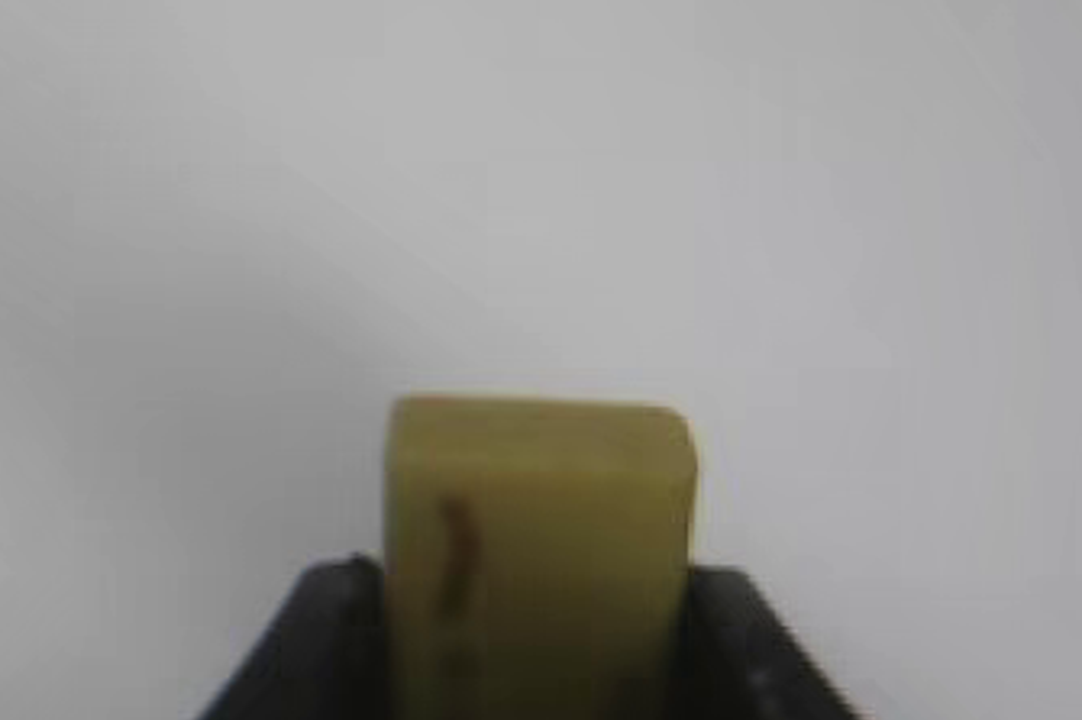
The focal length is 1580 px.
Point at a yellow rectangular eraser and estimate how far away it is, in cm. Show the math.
Location: (541, 518)
Endpoints: (393, 636), (671, 646)
Size in pixels = √((671 − 393)² + (646 − 636)²) = 278 px
Actual size ≈ 1.9 cm
Distance from the camera = focal length × actual size ÷ size in pixels = 1580 × 1.9 ÷ 278 = 10.8 cm
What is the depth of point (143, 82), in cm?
26.0
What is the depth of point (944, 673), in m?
0.260
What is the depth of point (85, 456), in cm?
24.3
